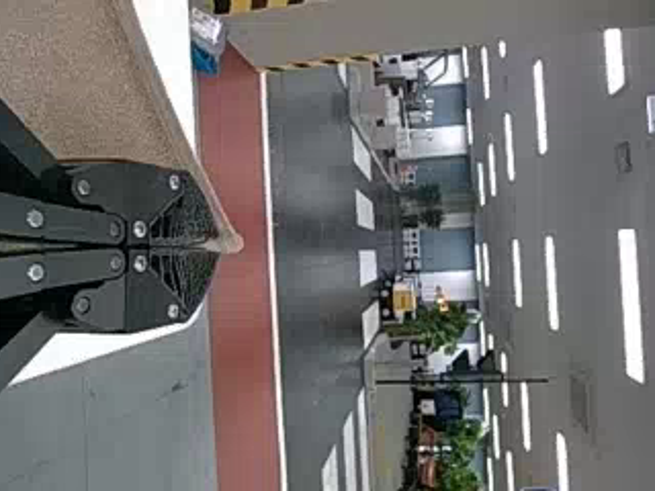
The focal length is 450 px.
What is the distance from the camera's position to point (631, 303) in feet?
11.254

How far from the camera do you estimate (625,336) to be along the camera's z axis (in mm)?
3610

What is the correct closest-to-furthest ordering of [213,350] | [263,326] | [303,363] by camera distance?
[213,350]
[263,326]
[303,363]

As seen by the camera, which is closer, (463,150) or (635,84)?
(635,84)

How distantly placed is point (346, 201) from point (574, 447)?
4.195m

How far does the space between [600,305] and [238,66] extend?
390.5cm

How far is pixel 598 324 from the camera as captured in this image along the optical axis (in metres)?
4.214

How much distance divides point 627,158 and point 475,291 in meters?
9.885

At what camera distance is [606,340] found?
4034mm

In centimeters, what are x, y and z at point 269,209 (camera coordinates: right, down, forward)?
(-39.5, -24.8, 312.0)

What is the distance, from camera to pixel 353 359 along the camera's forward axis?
5.721 m

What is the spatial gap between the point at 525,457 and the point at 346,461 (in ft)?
16.304

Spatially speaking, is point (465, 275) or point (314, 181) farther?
point (465, 275)

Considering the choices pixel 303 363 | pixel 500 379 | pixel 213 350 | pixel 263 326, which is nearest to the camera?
pixel 213 350

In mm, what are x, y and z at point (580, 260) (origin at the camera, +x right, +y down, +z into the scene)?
(2791, 170, 4665)

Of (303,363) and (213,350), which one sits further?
(303,363)

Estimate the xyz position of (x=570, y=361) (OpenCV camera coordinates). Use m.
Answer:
(2.974, 1.421, 5.190)

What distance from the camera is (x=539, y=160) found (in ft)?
20.278

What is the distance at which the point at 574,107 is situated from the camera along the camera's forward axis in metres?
4.608

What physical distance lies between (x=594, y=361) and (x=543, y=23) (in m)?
3.565

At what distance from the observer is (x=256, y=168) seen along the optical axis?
9.725 ft

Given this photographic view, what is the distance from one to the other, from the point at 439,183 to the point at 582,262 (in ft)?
28.789

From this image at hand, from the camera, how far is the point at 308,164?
4178 mm
